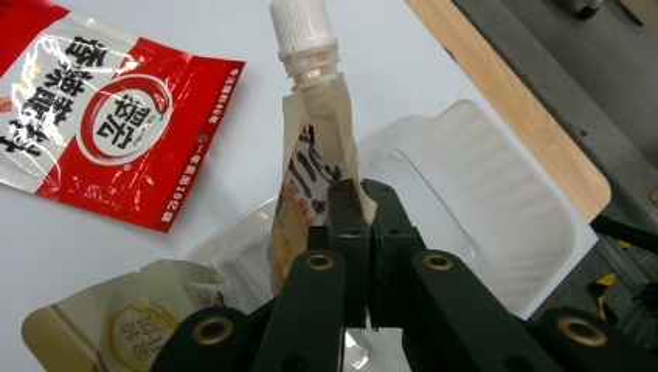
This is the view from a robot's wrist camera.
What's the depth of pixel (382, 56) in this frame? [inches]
The camera is 14 inches from pixel (382, 56).
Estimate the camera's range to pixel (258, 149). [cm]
Depth: 29 centimeters.
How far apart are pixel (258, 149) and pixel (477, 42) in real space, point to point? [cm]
approx 32 centimeters
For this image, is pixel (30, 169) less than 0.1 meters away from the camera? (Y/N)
N.
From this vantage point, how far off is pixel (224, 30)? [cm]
It's roughly 32 centimeters from the lens.
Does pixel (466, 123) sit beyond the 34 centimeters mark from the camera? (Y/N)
N.
